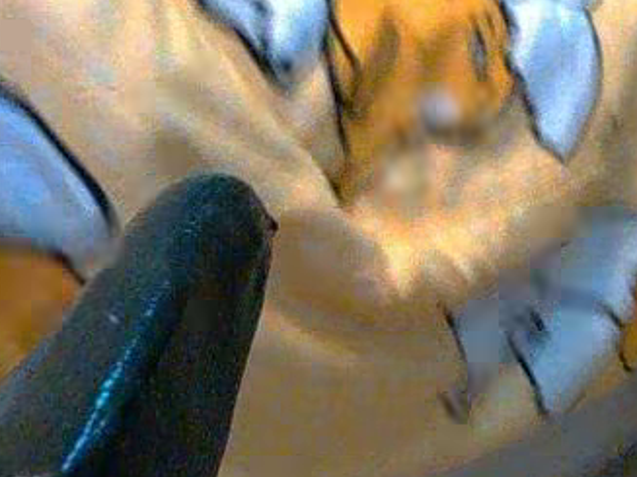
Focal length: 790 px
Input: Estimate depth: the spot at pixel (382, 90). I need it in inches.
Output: I'd say 16.4 in.
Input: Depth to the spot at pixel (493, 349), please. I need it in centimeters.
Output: The spot at pixel (493, 349) sits about 54.6 cm away.
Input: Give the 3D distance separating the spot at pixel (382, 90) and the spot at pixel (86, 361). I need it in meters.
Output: My estimate is 0.365 m.
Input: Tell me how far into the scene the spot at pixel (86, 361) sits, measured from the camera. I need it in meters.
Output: 0.067 m or so.
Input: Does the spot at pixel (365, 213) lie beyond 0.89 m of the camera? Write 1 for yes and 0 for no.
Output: 0
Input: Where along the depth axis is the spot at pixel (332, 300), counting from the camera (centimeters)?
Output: 39.6 cm, roughly.
